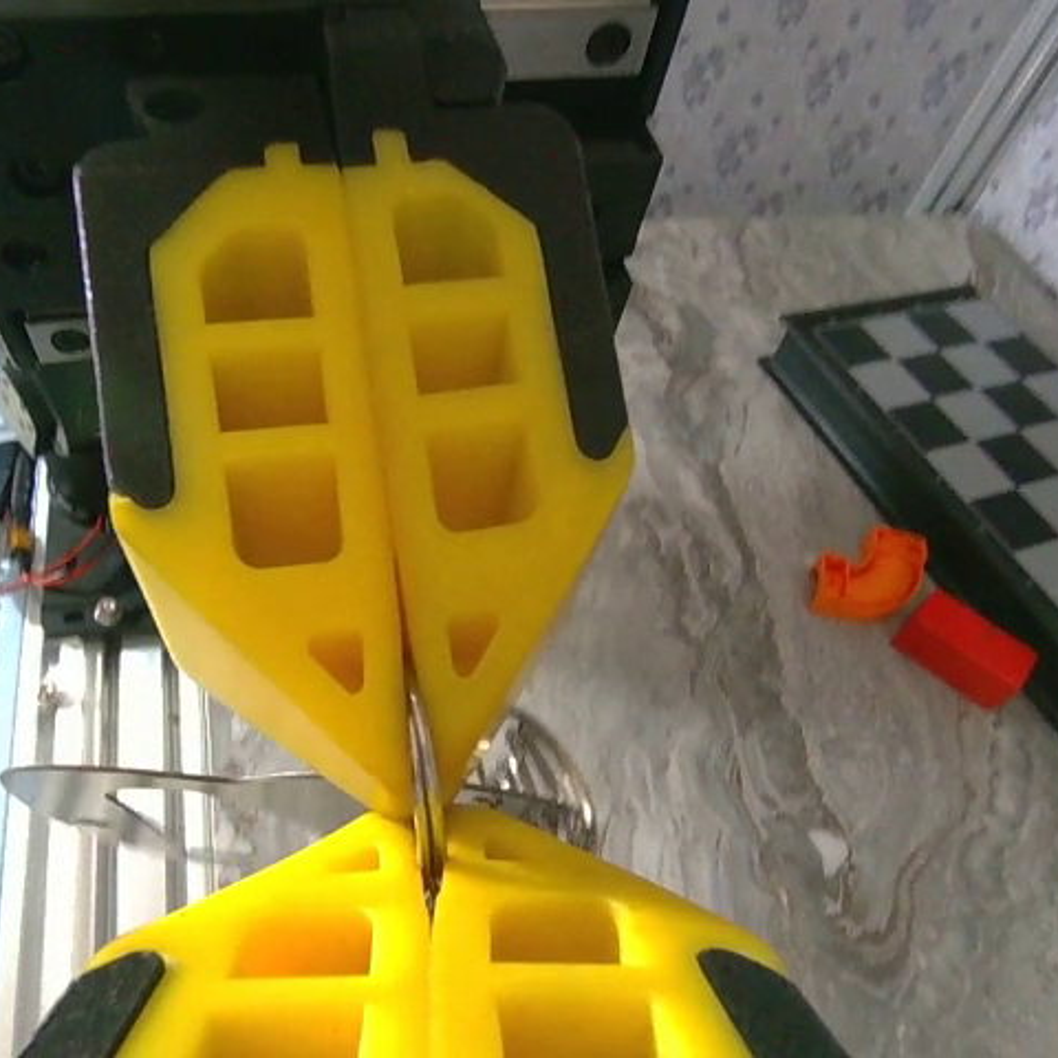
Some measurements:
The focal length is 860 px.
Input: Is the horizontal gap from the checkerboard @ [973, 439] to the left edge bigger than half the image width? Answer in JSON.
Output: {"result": "yes"}
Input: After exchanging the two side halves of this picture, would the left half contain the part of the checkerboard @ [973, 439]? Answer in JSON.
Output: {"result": "yes"}
